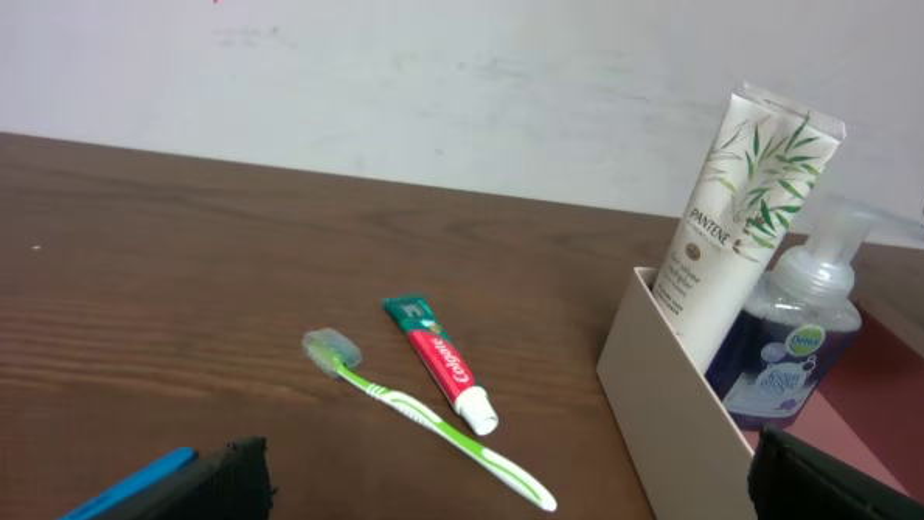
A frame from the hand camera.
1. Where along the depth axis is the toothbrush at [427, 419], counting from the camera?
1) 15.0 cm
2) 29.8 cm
2
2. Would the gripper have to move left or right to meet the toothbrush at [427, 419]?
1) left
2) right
1
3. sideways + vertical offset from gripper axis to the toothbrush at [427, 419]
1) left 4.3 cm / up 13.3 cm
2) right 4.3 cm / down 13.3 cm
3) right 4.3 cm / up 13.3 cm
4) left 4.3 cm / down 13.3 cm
4
